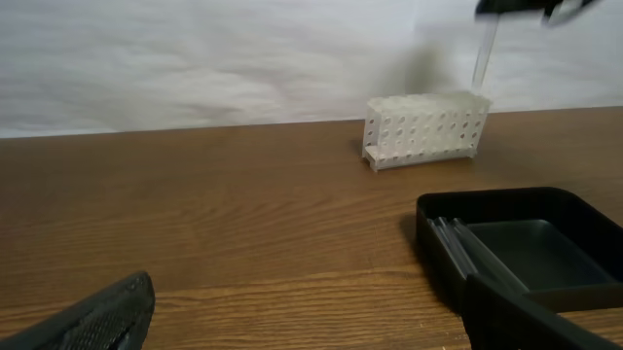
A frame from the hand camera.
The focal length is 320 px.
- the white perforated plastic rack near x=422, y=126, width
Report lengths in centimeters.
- 10.1 cm or so.
